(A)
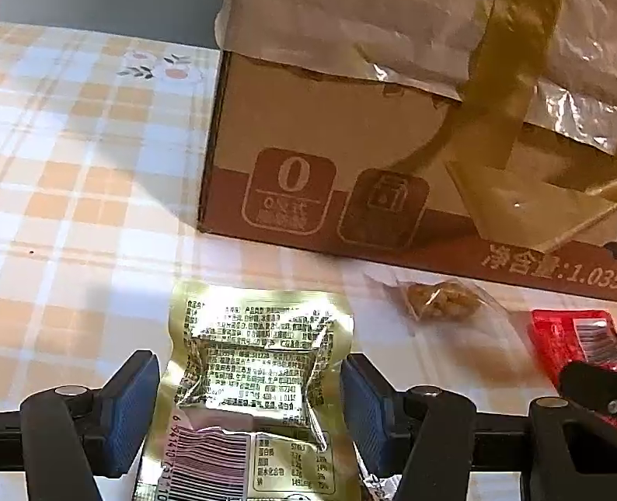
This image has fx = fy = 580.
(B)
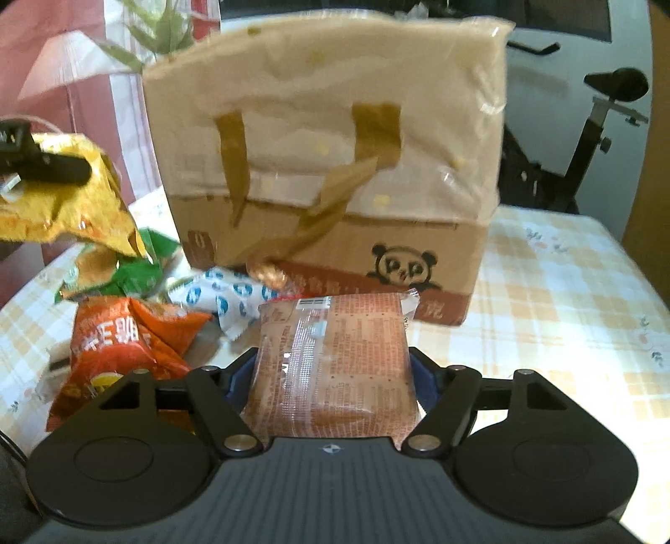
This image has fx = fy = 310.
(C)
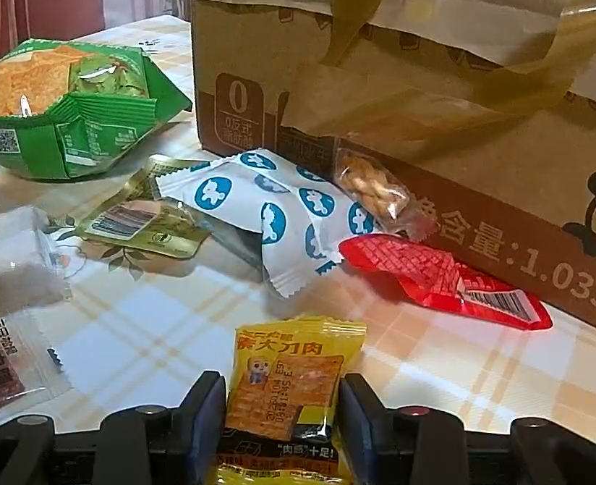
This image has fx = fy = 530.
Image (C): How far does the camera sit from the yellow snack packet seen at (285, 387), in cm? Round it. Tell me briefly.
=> Depth: 14 centimetres.
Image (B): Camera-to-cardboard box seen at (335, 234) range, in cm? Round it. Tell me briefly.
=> About 22 centimetres from the camera.
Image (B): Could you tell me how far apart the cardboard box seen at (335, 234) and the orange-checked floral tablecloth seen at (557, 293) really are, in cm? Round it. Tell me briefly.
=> I'd say 22 centimetres.
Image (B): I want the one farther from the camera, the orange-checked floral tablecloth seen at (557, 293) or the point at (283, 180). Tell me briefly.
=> The orange-checked floral tablecloth seen at (557, 293) lies farther out.
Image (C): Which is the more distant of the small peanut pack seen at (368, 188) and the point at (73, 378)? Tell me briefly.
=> The small peanut pack seen at (368, 188), by depth.
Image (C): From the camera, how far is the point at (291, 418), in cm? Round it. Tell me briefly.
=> Close to 13 centimetres.
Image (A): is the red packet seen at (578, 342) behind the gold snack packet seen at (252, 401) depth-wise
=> yes
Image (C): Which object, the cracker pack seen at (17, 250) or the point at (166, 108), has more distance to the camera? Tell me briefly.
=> Probably the point at (166, 108).
